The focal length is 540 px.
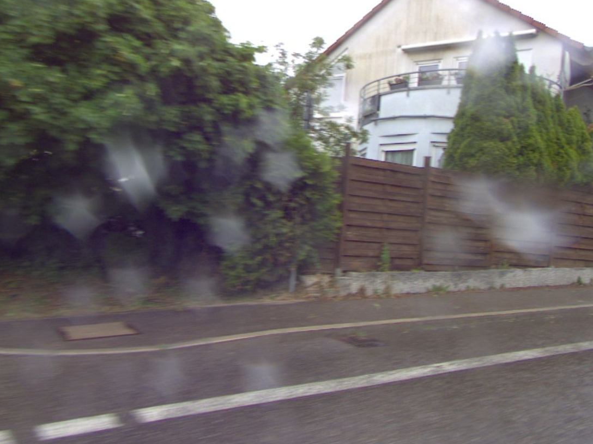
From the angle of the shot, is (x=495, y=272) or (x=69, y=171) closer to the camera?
(x=69, y=171)

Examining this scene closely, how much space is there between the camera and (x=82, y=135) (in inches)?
208

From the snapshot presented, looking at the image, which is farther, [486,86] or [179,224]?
[486,86]

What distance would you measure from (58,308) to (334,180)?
14.9 ft

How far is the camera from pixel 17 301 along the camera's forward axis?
6.39 metres

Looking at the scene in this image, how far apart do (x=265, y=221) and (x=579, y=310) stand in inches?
225

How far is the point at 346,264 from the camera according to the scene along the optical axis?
8.96m

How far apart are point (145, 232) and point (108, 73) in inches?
115

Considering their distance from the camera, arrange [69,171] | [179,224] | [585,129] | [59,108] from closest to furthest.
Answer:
[59,108] → [69,171] → [179,224] → [585,129]

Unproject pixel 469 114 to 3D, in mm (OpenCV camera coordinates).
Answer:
(3337, -2038, 11162)

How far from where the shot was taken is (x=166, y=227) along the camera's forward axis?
8074mm

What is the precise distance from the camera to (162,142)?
6.31m

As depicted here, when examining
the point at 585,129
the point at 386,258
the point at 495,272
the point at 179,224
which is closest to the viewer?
the point at 179,224

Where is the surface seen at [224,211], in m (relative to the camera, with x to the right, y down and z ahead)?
(-0.99, -0.13, 7.30)

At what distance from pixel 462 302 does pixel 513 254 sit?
10.6 feet

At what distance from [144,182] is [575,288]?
8.83 m

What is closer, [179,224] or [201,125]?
[201,125]

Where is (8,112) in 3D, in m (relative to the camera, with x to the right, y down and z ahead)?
(-2.99, -1.10, 5.21)

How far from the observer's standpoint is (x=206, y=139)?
7359 mm

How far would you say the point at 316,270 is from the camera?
874cm

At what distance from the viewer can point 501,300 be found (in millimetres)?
9439

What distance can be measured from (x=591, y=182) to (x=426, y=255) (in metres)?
5.23

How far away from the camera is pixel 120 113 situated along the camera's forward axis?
546 cm
